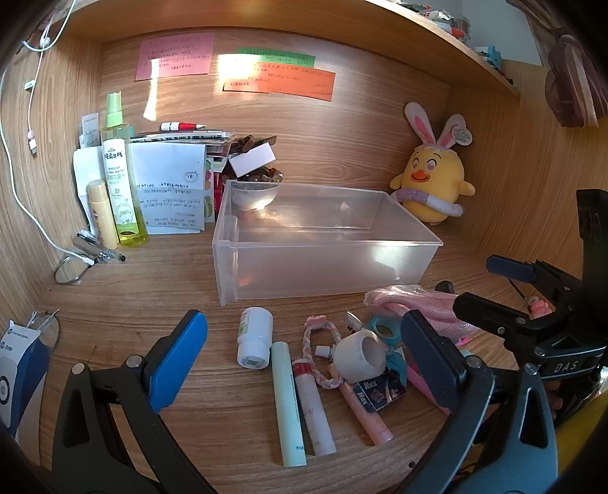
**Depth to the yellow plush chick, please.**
Close to 404 mm.

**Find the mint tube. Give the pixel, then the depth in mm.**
(289,402), 140 mm

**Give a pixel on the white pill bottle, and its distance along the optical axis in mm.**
(255,336), 172 mm

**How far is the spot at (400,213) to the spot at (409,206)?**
About 157 mm.

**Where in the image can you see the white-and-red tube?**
(314,410)

